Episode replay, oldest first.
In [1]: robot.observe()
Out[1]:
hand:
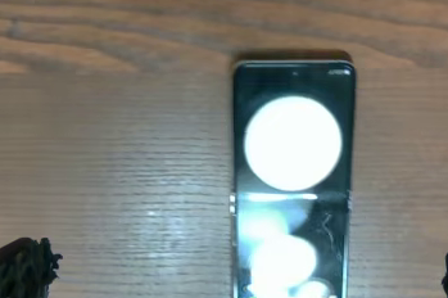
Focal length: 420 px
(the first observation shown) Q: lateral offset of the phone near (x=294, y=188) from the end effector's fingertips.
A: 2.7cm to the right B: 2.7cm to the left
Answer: A
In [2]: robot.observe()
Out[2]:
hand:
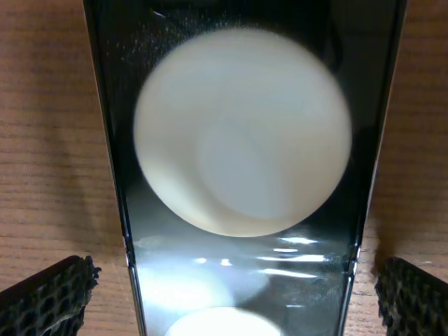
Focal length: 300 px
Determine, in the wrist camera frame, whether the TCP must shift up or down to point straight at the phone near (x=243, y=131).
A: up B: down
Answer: A
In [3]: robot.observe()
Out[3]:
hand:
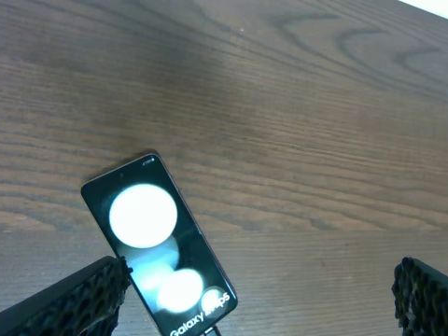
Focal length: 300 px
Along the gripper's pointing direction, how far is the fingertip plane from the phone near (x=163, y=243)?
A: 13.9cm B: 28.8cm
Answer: A
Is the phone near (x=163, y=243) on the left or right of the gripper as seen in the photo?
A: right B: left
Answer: B
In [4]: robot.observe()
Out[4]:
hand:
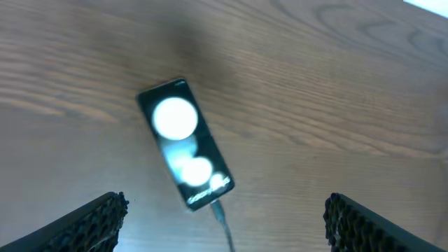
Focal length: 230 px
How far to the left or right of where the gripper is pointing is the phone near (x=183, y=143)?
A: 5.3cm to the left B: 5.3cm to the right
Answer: A
